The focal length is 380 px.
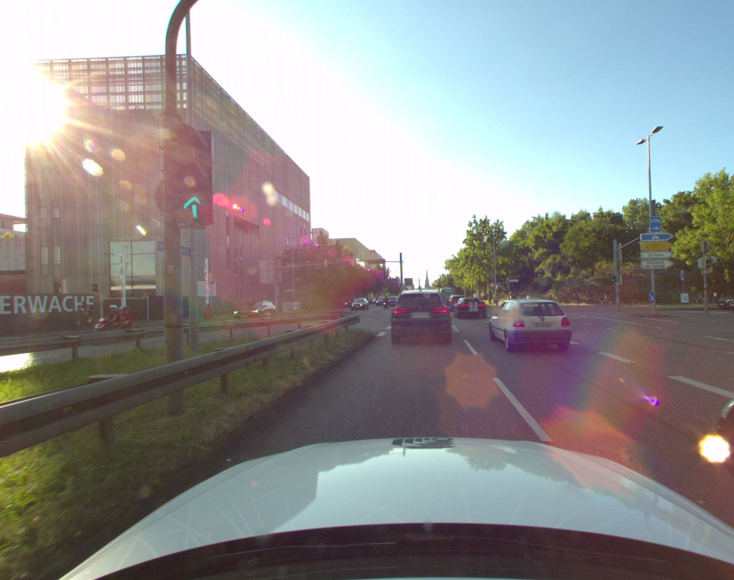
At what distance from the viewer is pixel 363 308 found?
46.2 meters

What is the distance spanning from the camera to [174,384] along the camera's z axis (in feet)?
13.6

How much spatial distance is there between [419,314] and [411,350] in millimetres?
1080

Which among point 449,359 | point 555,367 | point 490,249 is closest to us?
point 555,367

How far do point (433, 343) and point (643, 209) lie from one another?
69.5m

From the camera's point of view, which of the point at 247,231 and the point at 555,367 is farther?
the point at 247,231

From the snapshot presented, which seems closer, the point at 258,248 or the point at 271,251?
the point at 258,248

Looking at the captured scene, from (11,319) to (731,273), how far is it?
191ft

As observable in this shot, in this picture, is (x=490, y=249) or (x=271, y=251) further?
(x=271, y=251)

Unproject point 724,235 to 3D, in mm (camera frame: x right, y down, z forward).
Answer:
(31443, -4794, 29169)

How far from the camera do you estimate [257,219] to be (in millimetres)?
56798

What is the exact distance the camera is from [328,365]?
800 cm

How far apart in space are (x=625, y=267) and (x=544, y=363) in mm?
47203

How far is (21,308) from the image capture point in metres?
25.3

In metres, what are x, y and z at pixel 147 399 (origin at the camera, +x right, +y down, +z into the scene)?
(-1.95, 0.98, 3.72)

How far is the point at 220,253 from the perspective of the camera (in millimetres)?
46866

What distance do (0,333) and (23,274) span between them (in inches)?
1151

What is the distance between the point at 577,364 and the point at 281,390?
6122 millimetres

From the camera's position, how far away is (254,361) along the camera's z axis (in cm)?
575

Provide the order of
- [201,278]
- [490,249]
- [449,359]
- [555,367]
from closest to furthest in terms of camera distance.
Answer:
[555,367] → [449,359] → [201,278] → [490,249]

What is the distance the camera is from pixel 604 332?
13.1 m

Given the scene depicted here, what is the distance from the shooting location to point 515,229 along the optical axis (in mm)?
74756

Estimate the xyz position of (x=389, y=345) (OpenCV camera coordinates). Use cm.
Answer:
(77, 172, 1170)
